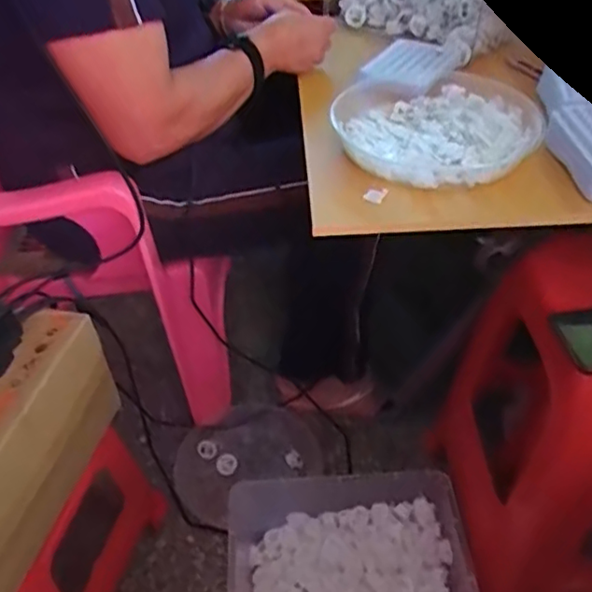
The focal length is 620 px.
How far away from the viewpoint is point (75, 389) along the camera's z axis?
29.77 inches

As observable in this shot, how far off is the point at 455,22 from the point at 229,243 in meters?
0.559

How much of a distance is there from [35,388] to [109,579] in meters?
0.393

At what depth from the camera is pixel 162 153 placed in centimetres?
88.2

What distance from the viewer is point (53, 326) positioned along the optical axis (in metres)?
0.802

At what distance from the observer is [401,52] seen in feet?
3.195

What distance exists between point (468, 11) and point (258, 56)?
1.309 ft

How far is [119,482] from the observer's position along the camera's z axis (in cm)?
101.4

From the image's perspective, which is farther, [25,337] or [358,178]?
[25,337]

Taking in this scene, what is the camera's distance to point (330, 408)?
1.233 metres

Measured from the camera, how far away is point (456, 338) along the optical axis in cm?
103.7

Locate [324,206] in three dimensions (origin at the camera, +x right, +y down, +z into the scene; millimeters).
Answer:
(33, -102, 705)

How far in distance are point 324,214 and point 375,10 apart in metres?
0.665

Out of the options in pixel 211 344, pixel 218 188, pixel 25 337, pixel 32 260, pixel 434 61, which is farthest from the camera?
pixel 32 260

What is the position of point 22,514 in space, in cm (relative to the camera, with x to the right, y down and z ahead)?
(-30.4, 24.4, 68.6)

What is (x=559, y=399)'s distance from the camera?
2.145 ft

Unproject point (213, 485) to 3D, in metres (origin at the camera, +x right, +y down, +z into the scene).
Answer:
(-0.155, 0.354, 1.155)

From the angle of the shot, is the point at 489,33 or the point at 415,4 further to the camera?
the point at 415,4

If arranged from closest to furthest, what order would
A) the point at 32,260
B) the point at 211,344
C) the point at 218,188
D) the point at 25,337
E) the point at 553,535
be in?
1. the point at 553,535
2. the point at 25,337
3. the point at 218,188
4. the point at 211,344
5. the point at 32,260

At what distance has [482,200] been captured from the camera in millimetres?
696

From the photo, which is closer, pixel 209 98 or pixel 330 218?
pixel 330 218

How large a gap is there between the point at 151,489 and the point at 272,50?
2.588 feet

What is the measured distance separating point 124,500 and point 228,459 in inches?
9.72
